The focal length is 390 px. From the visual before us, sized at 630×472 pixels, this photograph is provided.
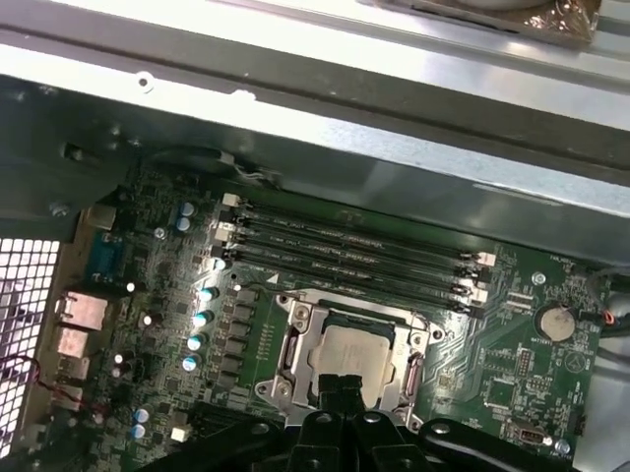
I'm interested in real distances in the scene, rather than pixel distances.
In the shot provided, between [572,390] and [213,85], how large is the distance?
0.854 feet

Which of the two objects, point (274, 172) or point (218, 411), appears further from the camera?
point (218, 411)

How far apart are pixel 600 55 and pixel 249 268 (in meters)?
0.272

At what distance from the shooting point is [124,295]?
8.85 inches

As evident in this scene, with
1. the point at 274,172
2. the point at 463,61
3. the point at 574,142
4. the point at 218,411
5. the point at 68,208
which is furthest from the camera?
the point at 463,61

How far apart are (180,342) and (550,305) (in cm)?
22.1

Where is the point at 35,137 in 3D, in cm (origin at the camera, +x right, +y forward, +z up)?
(-9.4, 13.1, 3.5)

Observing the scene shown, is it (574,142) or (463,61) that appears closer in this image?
(574,142)

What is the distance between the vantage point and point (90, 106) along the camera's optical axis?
0.140m

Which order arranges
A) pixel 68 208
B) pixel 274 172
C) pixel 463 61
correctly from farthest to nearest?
pixel 463 61 → pixel 274 172 → pixel 68 208

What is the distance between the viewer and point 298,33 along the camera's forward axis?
0.861 ft

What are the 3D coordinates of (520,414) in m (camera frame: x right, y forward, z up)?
(0.124, 0.231, -0.104)

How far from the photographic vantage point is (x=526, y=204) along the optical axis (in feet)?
0.457

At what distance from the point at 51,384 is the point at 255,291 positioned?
0.407 feet

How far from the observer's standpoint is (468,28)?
26.1 cm

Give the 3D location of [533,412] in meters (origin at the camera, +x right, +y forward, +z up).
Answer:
(0.132, 0.231, -0.103)

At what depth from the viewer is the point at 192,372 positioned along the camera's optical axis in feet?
0.765

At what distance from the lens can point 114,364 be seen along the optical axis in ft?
0.754

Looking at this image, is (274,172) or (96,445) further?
(96,445)

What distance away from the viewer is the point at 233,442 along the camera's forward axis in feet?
0.339

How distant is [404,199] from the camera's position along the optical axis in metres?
0.184

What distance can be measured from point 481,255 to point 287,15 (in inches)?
7.90

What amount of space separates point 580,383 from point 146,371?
0.260 metres
